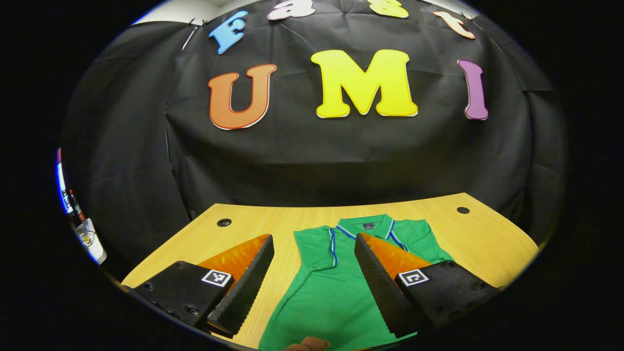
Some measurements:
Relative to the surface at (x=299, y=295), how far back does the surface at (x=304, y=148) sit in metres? I'd say 0.284 m.
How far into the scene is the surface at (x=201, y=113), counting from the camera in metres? It's 0.464 m away.
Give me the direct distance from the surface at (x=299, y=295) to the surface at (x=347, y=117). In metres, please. Approximately 0.548 m.
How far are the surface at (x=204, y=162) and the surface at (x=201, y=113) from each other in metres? Somewhere around 0.228 m.
